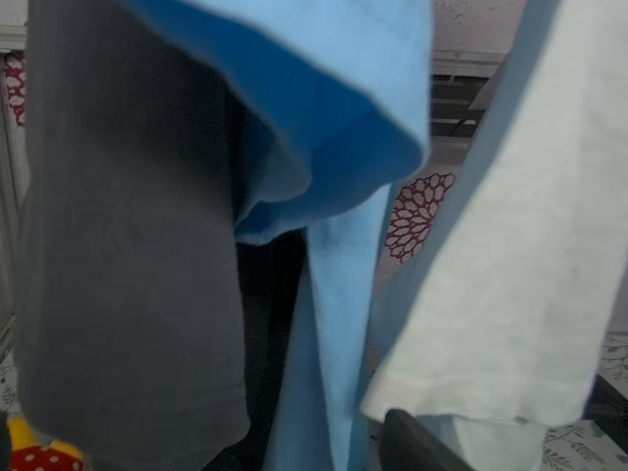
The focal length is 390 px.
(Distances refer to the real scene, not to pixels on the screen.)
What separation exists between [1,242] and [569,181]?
725 millimetres

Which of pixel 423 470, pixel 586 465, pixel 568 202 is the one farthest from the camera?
pixel 586 465

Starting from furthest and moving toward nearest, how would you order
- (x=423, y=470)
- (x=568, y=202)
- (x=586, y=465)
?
(x=586, y=465) → (x=568, y=202) → (x=423, y=470)

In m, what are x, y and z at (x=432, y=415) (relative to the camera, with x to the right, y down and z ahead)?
(0.043, 0.066, 0.176)

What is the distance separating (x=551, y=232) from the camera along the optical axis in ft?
0.499

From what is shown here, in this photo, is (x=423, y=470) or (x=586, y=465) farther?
(x=586, y=465)

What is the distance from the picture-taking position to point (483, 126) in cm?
14.6

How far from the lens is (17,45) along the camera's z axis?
0.458 metres

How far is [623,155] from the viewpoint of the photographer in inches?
5.79

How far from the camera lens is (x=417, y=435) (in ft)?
0.305

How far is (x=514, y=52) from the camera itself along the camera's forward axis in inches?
5.58

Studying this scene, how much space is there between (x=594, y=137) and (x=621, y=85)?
0.048 feet

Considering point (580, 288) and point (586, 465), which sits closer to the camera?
point (580, 288)

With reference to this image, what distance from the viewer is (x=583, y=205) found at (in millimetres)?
151

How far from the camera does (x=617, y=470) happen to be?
0.594 meters

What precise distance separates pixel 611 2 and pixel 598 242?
6.8 cm

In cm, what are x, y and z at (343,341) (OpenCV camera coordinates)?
(0.9, 4.0, 16.8)

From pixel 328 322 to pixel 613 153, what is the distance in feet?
0.335

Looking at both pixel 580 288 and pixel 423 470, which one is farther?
pixel 580 288

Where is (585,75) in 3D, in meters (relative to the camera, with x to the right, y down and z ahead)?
(0.074, -0.044, 0.136)

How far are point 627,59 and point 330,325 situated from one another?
11.8cm

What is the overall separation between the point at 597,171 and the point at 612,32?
37 millimetres

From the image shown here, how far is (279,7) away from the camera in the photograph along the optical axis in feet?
0.173
